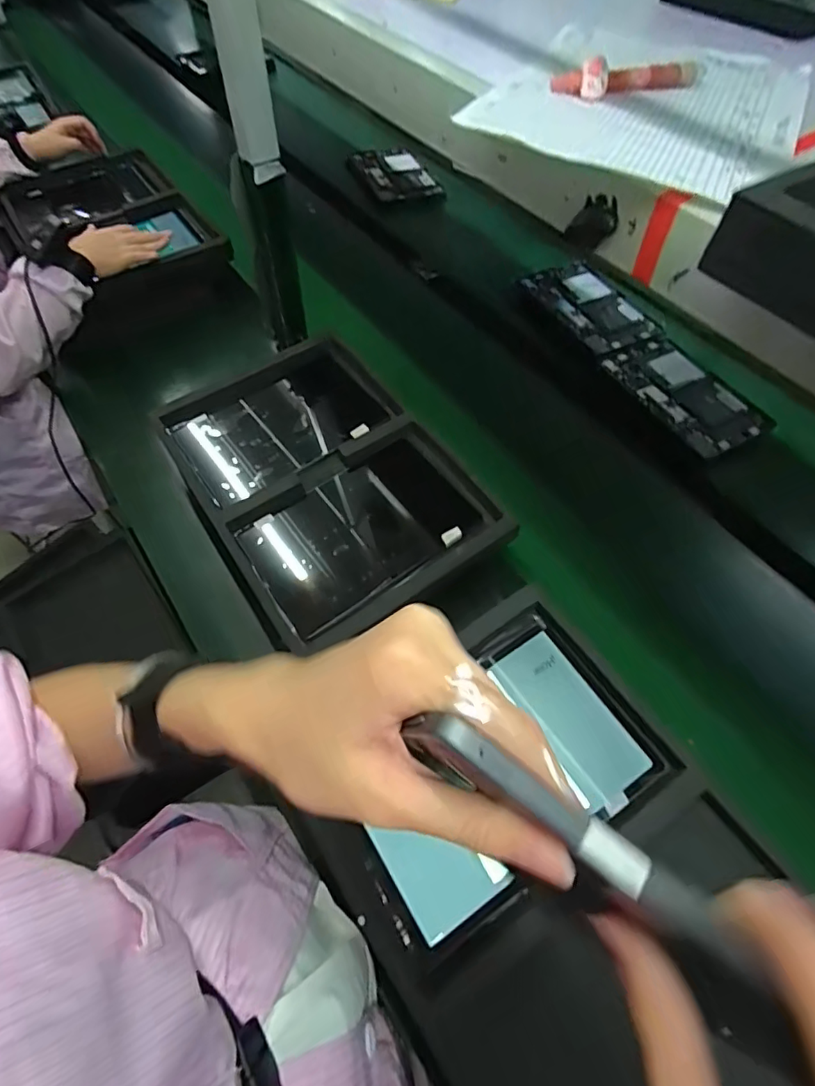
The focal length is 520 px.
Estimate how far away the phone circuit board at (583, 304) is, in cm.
100.8
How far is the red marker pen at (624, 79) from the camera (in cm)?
39.8
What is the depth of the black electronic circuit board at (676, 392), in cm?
88.1
